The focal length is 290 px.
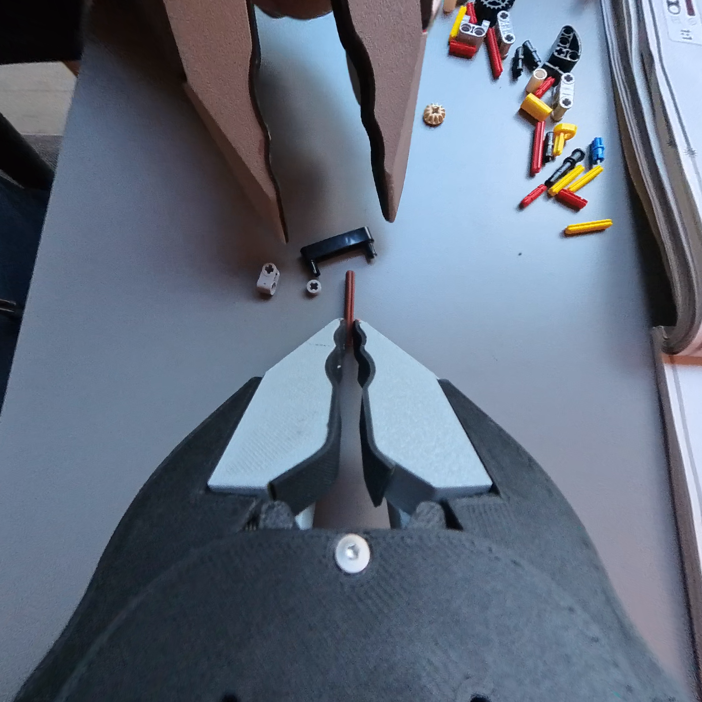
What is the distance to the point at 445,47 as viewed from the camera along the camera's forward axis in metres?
0.182

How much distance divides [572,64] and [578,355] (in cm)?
17.0

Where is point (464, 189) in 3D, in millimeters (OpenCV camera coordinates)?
(64, -91, 167)

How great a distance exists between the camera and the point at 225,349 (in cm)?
15.4

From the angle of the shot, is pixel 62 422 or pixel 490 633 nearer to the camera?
pixel 490 633

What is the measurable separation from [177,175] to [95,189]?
47mm

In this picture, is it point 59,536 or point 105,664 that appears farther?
point 59,536

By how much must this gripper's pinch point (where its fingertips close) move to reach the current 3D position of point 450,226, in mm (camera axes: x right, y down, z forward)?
(56, -55, 11)

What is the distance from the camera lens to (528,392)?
0.148m

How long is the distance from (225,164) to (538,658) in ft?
0.729

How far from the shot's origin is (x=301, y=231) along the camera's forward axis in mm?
164

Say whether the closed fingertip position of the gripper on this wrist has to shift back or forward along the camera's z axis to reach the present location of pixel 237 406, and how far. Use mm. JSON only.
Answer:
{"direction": "back", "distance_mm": 68}

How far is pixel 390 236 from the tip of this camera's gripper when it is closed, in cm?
5.5

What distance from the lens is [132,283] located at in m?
0.161

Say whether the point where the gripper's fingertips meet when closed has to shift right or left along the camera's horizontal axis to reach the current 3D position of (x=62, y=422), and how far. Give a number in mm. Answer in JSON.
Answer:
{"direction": "left", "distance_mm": 146}

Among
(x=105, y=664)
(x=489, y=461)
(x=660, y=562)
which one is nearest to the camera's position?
(x=105, y=664)

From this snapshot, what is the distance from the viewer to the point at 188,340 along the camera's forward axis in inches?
6.11

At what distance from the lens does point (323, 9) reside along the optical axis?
0.136 meters

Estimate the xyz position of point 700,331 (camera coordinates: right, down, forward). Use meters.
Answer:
(0.155, -0.009, 0.131)

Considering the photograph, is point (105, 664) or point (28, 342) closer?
point (105, 664)

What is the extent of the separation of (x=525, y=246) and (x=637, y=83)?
0.111 meters

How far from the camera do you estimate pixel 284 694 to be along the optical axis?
3.7 centimetres

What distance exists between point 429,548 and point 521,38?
27.8cm

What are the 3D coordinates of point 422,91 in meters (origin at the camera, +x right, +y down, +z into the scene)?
(0.043, -0.156, 0.177)

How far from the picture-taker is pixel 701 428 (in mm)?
139

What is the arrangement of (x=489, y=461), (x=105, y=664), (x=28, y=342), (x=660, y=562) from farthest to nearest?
(x=28, y=342) > (x=660, y=562) > (x=489, y=461) > (x=105, y=664)

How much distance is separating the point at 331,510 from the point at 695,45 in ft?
1.038
